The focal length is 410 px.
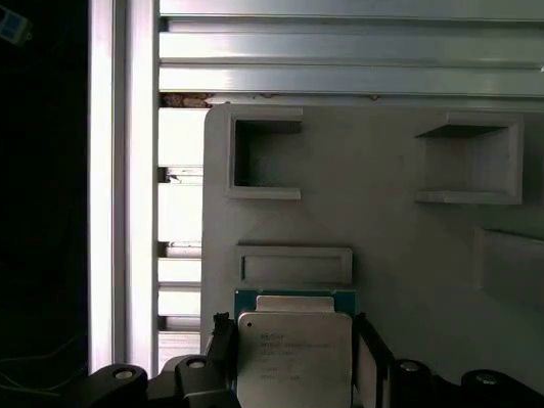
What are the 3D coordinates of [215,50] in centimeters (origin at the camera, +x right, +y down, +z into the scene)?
(-3.0, -8.1, 21.3)

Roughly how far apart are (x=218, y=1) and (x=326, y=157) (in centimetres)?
10.1

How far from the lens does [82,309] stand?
1.05m

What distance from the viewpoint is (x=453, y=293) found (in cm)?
21.1

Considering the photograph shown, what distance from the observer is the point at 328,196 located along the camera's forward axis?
20.9cm

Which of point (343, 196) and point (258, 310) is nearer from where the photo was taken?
point (258, 310)

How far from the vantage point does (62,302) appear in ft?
3.46

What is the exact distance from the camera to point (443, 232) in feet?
0.69

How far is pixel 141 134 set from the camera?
8.45 inches

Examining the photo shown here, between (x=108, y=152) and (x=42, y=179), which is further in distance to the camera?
(x=42, y=179)

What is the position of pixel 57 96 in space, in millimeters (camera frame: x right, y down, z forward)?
(-552, -277, 1026)

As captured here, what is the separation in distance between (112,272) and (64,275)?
0.96 metres

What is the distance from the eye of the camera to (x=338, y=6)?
0.692 ft

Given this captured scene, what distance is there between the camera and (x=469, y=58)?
0.21 m

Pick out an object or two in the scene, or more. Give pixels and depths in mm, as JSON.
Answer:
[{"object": "cpu", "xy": [293, 366], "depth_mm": 148}, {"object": "grey tray", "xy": [404, 251], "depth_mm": 210}]

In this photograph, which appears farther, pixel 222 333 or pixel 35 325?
pixel 35 325

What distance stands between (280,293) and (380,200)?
8.4cm

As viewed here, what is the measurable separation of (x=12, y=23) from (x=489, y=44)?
1.19 meters
